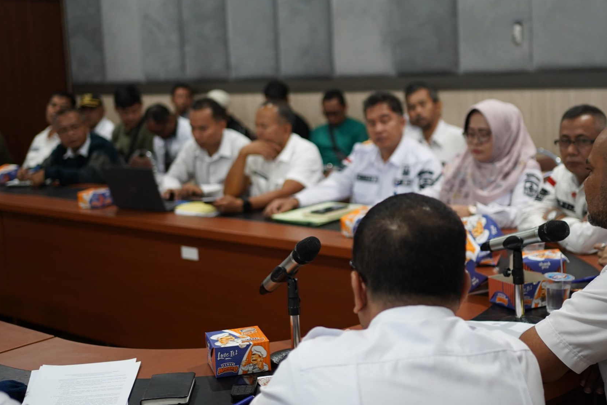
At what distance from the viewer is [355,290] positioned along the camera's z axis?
1.25 m

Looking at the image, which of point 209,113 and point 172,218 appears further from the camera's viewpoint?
point 209,113

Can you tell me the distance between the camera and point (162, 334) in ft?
11.8

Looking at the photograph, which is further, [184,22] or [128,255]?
[184,22]

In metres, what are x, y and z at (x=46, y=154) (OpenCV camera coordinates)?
(-2.11, -0.40, 6.03)

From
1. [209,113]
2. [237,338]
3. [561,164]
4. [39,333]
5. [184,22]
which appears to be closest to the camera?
[237,338]

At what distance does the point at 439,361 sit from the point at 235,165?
10.3 feet

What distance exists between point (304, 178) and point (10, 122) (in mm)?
5207

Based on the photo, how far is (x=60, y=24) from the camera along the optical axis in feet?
28.2

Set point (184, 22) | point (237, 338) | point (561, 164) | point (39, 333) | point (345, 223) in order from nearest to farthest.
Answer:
point (237, 338) < point (39, 333) < point (345, 223) < point (561, 164) < point (184, 22)

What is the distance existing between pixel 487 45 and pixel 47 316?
3689mm

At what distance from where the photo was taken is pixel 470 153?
3.50 metres

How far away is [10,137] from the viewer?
26.7 ft

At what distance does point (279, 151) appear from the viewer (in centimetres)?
427

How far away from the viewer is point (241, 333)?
6.08 ft

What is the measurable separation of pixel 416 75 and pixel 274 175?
2256 mm

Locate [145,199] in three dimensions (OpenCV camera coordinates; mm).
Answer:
(-807, -18, 3756)

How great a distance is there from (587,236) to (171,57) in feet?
19.0

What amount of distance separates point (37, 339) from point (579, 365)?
1.46 metres

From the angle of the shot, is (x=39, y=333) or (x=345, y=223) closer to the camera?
(x=39, y=333)

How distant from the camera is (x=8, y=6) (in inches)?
316

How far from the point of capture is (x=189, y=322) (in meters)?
3.51

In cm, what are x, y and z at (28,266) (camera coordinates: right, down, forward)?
(-157, 36, 423)
